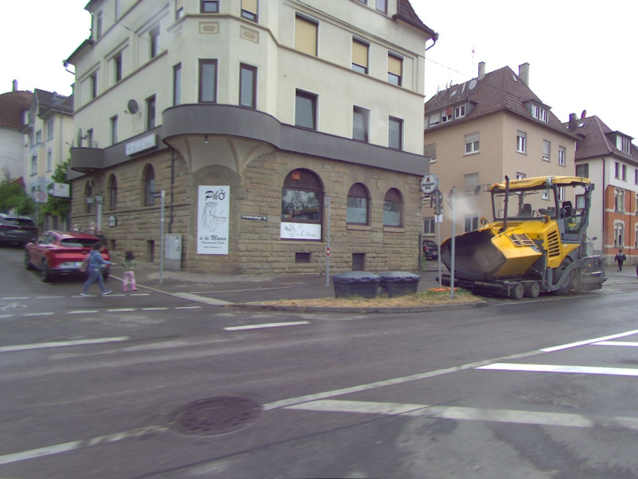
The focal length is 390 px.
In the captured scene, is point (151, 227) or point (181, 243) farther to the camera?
point (151, 227)

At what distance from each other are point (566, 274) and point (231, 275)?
463 inches

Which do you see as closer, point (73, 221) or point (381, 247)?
point (381, 247)

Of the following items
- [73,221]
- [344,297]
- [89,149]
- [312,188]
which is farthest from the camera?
[73,221]

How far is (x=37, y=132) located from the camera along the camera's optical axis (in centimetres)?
4557

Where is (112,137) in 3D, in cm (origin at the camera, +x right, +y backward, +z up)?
(-1128, -2216, 536)

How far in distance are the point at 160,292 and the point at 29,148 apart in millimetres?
45879

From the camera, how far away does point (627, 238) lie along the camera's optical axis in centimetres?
3751

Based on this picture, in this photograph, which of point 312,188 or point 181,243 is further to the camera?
point 312,188

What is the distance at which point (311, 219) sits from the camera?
17.5m

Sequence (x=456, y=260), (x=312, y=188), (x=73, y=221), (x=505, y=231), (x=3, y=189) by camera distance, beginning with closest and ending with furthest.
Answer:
(x=505, y=231)
(x=456, y=260)
(x=312, y=188)
(x=73, y=221)
(x=3, y=189)

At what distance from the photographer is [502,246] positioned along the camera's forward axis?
36.2 feet

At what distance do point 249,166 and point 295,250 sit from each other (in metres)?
3.95

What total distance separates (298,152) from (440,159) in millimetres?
16378

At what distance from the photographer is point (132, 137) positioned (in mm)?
18607

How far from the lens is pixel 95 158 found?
21.7m

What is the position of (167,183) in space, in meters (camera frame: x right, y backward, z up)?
(-6.37, -16.87, 2.24)

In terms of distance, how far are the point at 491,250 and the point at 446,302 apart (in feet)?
16.5

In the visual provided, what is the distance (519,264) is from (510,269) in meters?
0.37

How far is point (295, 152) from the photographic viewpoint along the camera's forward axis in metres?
16.8

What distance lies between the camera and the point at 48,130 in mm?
42426

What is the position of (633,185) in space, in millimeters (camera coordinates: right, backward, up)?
(31897, -38343, 5309)

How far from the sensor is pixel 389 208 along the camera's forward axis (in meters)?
22.4
